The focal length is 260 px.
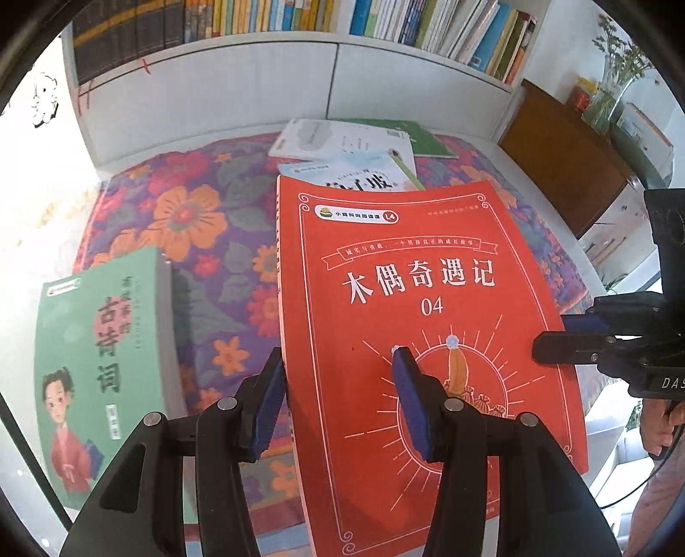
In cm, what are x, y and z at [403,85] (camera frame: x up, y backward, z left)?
(41.5, -41.7, -13.1)

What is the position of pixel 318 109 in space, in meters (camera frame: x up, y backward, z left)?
(0.345, -0.434, 0.042)

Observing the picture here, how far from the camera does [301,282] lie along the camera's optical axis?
0.132 m

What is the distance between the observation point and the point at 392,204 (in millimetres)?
175

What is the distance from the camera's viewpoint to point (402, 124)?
0.482 metres

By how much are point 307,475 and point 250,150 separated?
1.324 feet

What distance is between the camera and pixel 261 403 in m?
0.078

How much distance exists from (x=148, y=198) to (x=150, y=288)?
0.179 metres

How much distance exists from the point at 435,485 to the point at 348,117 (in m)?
0.582

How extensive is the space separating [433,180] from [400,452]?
1.258 ft

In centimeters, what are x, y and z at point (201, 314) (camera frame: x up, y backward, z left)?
(-2.6, -20.9, 12.2)

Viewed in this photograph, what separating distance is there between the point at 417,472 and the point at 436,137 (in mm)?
572

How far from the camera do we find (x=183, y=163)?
31.4 cm

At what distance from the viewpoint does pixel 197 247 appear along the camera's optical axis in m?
0.244

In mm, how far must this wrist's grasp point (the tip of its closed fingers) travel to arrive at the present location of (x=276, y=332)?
100

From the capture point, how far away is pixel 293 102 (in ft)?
1.323

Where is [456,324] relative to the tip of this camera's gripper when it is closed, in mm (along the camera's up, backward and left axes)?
(12, -8, -67)

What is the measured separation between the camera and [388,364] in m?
0.127

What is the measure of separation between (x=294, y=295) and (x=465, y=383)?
0.103 m

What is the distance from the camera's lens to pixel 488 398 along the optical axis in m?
0.119

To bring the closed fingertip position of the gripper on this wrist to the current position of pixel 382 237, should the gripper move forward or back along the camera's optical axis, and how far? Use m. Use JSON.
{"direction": "forward", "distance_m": 0.030}

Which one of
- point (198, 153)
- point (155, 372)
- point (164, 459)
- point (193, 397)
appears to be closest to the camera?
point (164, 459)

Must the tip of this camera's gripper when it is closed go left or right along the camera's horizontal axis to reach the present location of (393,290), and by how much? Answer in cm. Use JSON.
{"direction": "right", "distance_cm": 3.0}

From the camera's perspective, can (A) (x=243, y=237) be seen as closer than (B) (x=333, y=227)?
No

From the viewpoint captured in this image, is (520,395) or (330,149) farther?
(330,149)

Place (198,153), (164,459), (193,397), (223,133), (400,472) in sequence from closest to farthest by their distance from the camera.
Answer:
1. (164,459)
2. (400,472)
3. (193,397)
4. (198,153)
5. (223,133)

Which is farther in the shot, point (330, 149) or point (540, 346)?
point (330, 149)
